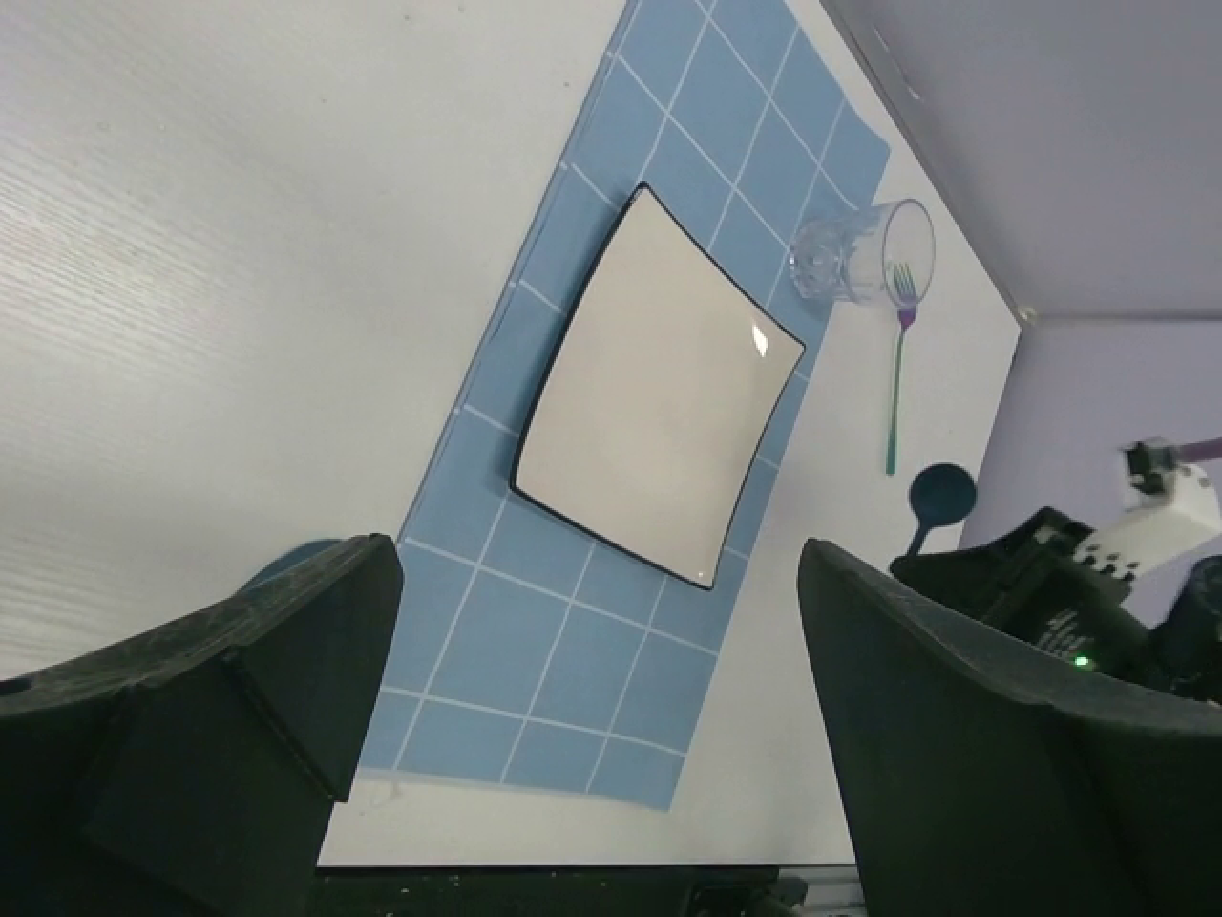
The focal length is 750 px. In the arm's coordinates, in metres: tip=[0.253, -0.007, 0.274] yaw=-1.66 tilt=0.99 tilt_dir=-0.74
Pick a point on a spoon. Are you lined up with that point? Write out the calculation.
Spoon: pixel (940, 495)
Going straight down, the gripper lands at: (224, 428)
Gap right in the picture ≈ 0.386 m
Gap up in the picture ≈ -0.060 m
Picture right, in the arm's axes = (cos(yaw), sin(yaw)) = (cos(-1.66), sin(-1.66)) = (-0.089, -0.996)
Picture up, in the arm's axes = (-sin(yaw), cos(yaw)) = (0.996, -0.089)
Move = gap right × picture right + gap up × picture up = 0.386 × (-0.089, -0.996) + (-0.060) × (0.996, -0.089) = (-0.094, -0.379) m
New position = tip + move = (0.253, -0.007) + (-0.094, -0.379) = (0.159, -0.386) m
Distance to move = √((-0.094)² + (-0.379)²) = 0.390 m
Lined up (within 0.02 m)? 0.390 ≥ 0.02, so no
